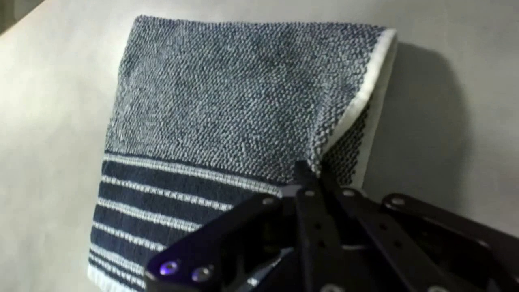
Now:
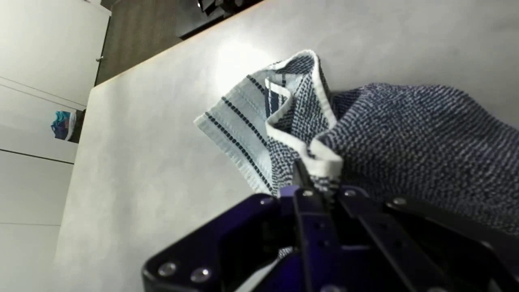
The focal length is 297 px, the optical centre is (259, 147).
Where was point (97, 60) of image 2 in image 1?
out of view
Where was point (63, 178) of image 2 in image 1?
out of view
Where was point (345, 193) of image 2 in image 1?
on the gripper
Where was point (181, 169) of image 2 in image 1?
[18, 154]
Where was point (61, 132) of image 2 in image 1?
out of view
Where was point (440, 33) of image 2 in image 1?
out of view
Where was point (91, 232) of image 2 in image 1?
out of view
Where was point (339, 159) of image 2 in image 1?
moved
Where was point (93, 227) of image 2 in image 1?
out of view
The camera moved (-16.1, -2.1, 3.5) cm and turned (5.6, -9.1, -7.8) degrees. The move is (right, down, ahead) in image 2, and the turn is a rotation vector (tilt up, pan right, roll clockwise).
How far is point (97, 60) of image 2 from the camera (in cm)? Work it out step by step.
Match in image 1: out of view, so can't triangulate
Estimated depth ≈ 273.6 cm
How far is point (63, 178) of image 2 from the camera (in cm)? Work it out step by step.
Match in image 1: out of view, so can't triangulate
Estimated depth ≈ 203.1 cm
